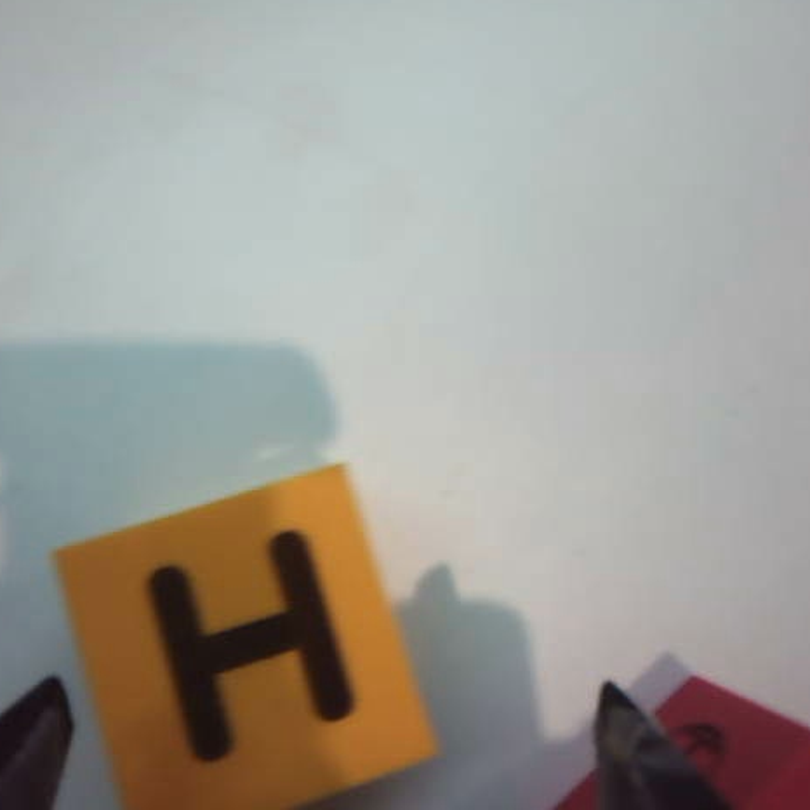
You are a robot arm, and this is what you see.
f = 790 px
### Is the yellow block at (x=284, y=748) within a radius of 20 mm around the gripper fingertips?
No

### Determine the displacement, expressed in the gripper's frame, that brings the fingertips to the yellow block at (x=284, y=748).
Left 10 mm, down 32 mm, forward 19 mm

